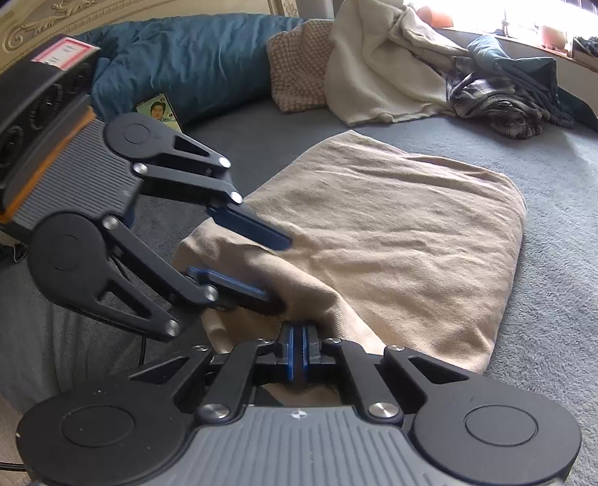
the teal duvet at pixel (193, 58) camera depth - 22.1 in.
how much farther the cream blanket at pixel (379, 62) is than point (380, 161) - 9.9 in.
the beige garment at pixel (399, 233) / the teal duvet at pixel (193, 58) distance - 25.7 in.
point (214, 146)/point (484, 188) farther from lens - Point (214, 146).
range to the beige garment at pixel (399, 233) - 7.9 in.
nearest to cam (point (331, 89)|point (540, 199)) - Point (540, 199).
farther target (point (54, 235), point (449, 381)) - Point (54, 235).
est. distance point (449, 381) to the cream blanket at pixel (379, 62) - 24.7 in.
